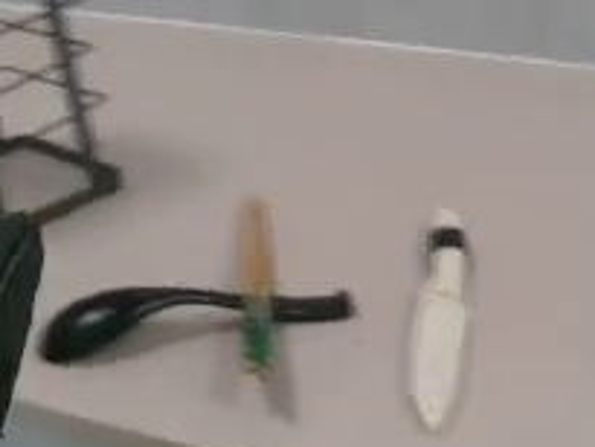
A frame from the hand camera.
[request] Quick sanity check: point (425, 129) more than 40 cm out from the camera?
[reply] Yep
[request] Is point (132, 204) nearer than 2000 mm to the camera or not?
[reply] Yep
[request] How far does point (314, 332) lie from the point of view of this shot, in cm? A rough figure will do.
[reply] 50 cm
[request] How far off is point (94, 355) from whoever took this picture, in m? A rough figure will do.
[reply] 0.49 m
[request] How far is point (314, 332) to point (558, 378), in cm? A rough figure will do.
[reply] 13 cm
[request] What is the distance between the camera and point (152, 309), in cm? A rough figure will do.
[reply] 49 cm
